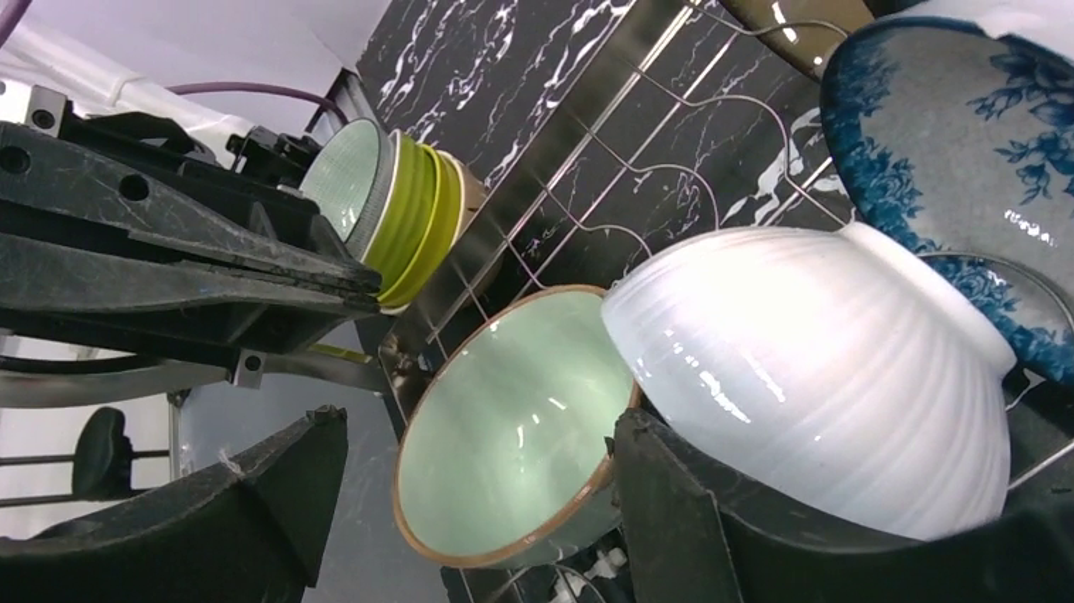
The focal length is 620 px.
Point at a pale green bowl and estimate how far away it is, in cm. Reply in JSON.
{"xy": [505, 463], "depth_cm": 26.9}
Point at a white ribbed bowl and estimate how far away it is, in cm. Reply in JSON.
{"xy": [818, 361], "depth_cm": 13.5}
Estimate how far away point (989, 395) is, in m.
0.150
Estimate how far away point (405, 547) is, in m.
0.442
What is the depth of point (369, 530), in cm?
48.2
